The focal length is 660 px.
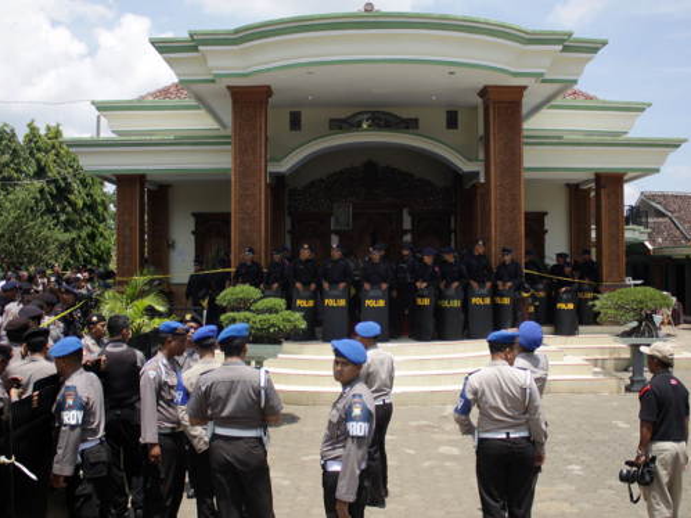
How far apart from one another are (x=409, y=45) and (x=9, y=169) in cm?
2654

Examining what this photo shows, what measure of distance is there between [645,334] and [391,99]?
24.6ft

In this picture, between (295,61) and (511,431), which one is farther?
(295,61)

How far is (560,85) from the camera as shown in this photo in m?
13.5

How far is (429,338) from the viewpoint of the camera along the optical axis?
11588mm

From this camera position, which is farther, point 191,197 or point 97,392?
point 191,197

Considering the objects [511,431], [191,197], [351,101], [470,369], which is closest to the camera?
[511,431]

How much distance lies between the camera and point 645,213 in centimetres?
3094

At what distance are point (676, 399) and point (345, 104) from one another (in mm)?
12058

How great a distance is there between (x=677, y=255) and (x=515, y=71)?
720 inches

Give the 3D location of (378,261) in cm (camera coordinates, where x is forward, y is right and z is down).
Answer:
(1130, 57, 4)

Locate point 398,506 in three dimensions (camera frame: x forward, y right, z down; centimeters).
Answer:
(565, 45, 212)

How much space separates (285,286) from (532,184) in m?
8.78

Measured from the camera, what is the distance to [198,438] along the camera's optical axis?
15.4ft

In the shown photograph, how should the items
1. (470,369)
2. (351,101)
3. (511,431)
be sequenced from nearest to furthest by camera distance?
(511,431), (470,369), (351,101)

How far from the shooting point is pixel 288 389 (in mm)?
9715

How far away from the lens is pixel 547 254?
17.7 m

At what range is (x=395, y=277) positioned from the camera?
11999 mm

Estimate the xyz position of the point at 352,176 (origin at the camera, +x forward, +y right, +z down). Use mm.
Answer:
(16906, 180, -2109)

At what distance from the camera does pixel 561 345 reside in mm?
12393

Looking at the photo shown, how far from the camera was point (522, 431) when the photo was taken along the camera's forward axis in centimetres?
437

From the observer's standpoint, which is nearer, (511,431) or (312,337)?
(511,431)

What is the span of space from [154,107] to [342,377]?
15812 mm
